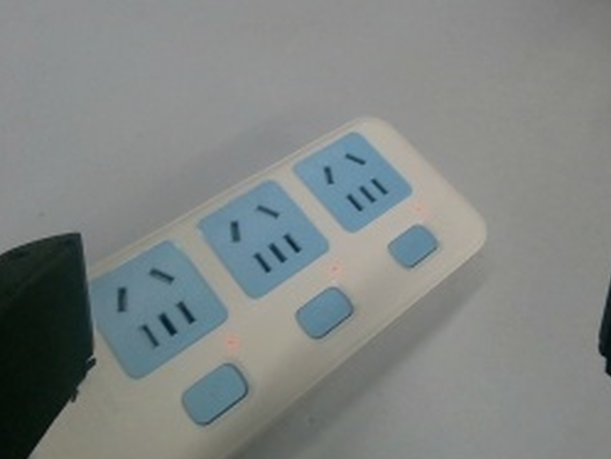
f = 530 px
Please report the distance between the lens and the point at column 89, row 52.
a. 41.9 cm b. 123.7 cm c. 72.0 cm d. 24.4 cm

d. 24.4 cm

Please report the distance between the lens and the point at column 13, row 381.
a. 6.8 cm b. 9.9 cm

a. 6.8 cm

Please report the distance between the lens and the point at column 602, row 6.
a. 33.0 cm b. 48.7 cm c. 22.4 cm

a. 33.0 cm

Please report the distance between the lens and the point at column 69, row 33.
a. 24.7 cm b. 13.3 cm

a. 24.7 cm

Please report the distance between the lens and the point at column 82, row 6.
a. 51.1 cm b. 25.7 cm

b. 25.7 cm

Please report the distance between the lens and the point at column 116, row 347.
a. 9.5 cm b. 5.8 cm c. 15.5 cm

c. 15.5 cm

